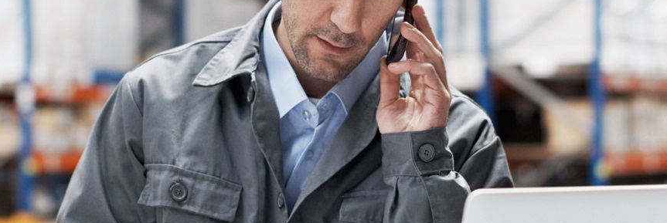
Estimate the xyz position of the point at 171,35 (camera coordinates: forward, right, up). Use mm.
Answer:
(5786, -980, 457)

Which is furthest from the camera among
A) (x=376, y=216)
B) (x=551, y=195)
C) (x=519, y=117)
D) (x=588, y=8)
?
(x=519, y=117)

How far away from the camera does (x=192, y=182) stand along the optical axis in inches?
71.1

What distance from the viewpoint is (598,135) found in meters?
4.82

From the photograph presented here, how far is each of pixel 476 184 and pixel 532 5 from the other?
3.21m

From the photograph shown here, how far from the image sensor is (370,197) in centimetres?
183

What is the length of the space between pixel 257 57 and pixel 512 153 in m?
3.64

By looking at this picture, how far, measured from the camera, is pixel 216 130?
186 cm

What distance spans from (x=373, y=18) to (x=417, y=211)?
1.21 feet

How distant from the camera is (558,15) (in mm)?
4830

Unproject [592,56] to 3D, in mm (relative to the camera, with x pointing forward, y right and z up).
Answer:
(4730, 1234, 264)

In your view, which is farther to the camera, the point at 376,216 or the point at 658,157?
the point at 658,157

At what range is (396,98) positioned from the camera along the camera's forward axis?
70.2 inches

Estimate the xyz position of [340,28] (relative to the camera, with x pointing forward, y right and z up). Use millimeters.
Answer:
(1756, 12, 151)

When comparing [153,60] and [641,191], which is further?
[153,60]

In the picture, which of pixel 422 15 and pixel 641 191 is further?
pixel 422 15

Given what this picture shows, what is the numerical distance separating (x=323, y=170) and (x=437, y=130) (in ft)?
0.76

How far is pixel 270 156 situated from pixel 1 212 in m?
4.80

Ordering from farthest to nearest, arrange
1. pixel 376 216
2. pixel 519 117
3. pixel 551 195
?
pixel 519 117, pixel 376 216, pixel 551 195

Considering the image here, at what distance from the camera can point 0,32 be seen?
509 cm

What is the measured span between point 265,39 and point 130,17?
3.49 meters

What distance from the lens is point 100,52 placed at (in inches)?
204

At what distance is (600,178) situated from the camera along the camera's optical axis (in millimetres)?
4846
